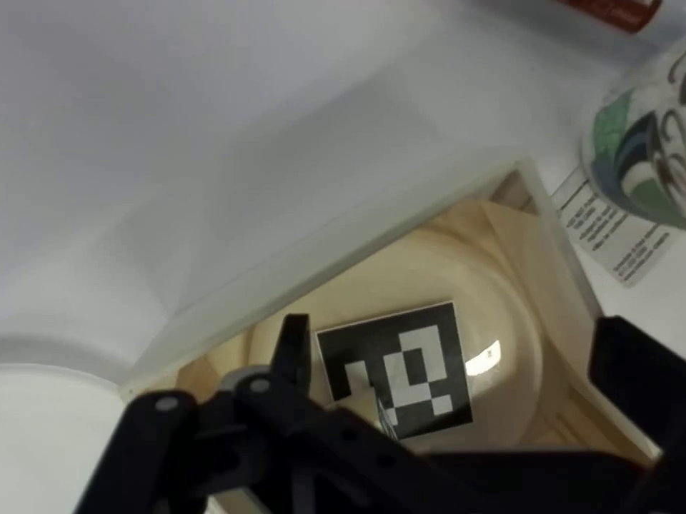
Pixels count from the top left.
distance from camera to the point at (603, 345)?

0.149m

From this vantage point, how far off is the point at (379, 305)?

0.205m

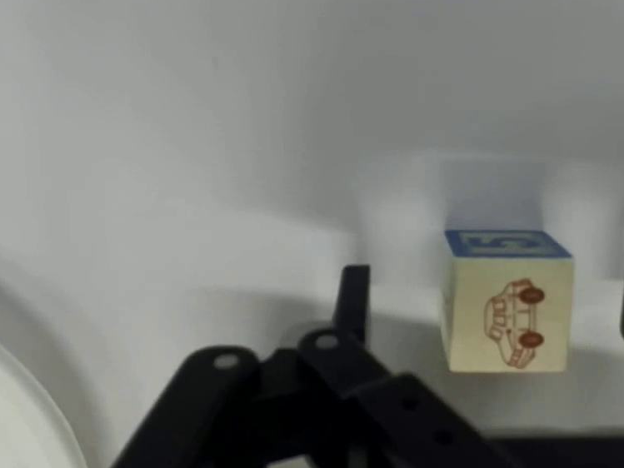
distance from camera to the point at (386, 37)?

0.156m

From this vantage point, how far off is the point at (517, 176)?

0.161m

